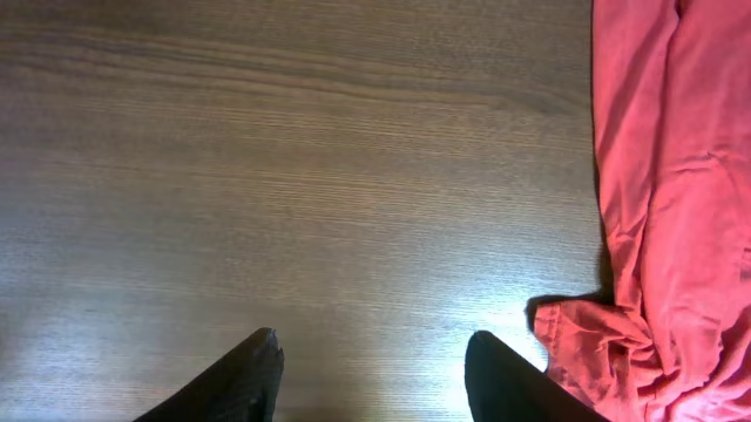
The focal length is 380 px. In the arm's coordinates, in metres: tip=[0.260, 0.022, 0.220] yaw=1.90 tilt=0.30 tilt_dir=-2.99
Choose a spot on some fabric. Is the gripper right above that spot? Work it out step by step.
Fabric: pixel (650, 355)
Spot straight below the gripper: (359, 216)
Offset right in the image ≈ 0.248 m
Offset up in the image ≈ -0.118 m
Image right, in the arm's axes = (cos(yaw), sin(yaw)) = (cos(1.90), sin(1.90)) = (-0.323, 0.946)
Image up, in the arm's axes = (-sin(yaw), cos(yaw)) = (-0.946, -0.323)
Move = offset right × image right + offset up × image up = 0.248 × (-0.323, 0.946) + (-0.118) × (-0.946, -0.323) = (0.032, 0.273) m
Target = tip + move = (0.260, 0.022) + (0.032, 0.273) = (0.292, 0.295) m
Distance to move = √(0.032² + 0.273²) = 0.275 m
Lined up (within 0.02 m)? 0.275 ≥ 0.02, so no
